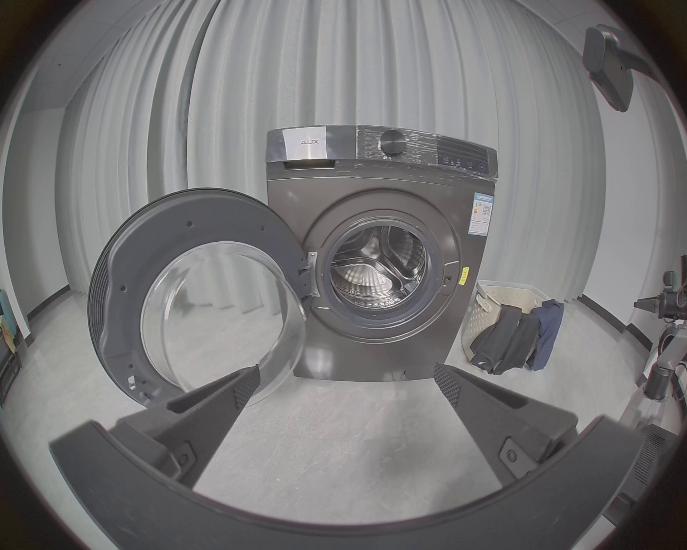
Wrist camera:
the spot at pixel (x=395, y=267) depth value - 78.0 cm.
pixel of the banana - No banana visible.
